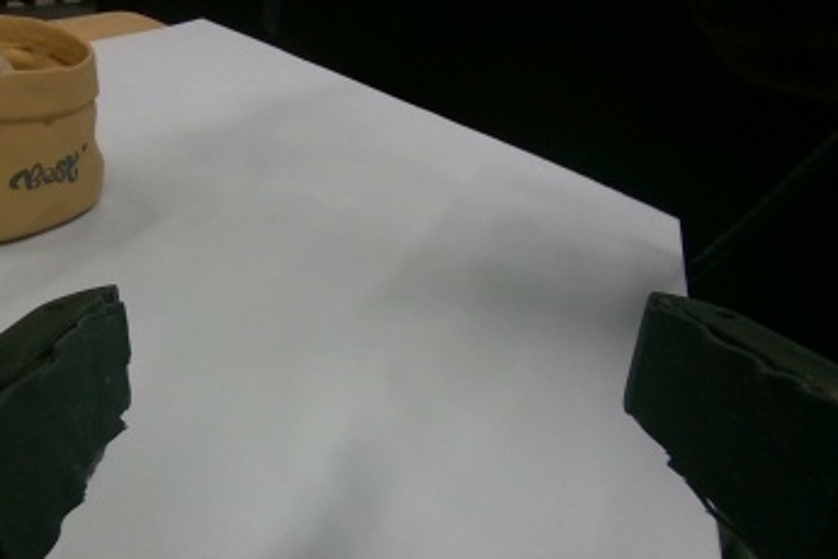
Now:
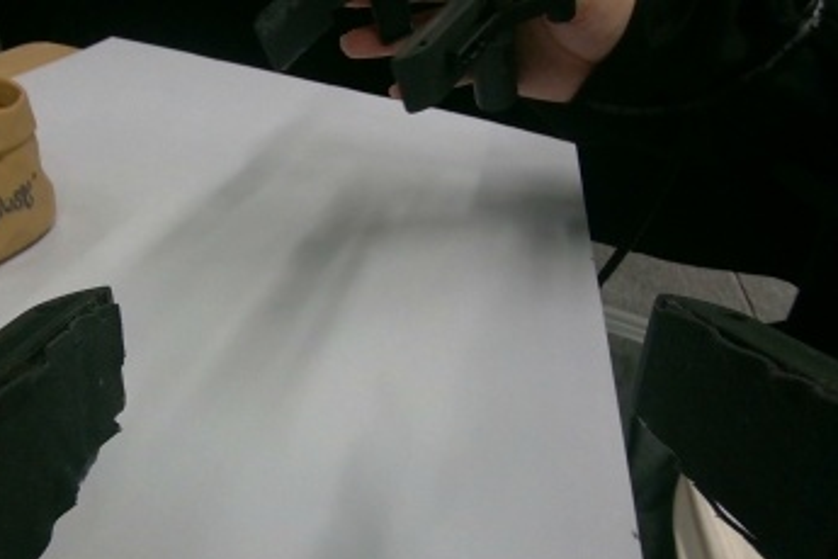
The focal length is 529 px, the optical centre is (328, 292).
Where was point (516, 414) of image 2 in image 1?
[596, 541]
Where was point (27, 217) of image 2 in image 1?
[68, 192]
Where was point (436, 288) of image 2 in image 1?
[511, 356]
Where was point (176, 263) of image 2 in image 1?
[220, 272]
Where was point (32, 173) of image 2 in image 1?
[83, 145]
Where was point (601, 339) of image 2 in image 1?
hidden
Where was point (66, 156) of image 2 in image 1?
[127, 132]
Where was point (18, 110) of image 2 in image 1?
[80, 71]
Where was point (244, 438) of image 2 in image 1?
[261, 510]
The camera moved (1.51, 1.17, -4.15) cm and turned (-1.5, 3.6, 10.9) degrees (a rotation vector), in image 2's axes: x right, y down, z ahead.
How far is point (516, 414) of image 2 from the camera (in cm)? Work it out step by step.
In image 1: (596, 541)
Lens distortion: small
Without the rotation = (596, 541) rotated by (1.5, -3.6, -10.9) degrees = (592, 467)
Parallax in x = 592 - 516 = 76 px
Pixels from centre = 592 - 328 = 264 px
Depth = (focal length * move right - pixels from centre * move ahead) / parallax = (529 * 1.51 - 264 * (-4.15)) / 76 = (798.79 - (-1095.6)) / 76 = 1894.39 / 76 = 24.9 cm
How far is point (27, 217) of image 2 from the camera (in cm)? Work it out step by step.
In image 1: (68, 192)
Lens distortion: small
Without the rotation = (68, 192) rotated by (1.5, -3.6, -10.9) degrees = (8, 230)
Parallax in x = 8 - 27 = -19 px
Pixels from centre = 8 - 328 = -320 px
Depth = (focal length * move right - pixels from centre * move ahead) / parallax = (529 * 1.51 - (-320) * (-4.15)) / (-19) = (798.79 - 1328) / (-19) = -529.21 / (-19) = 27.9 cm
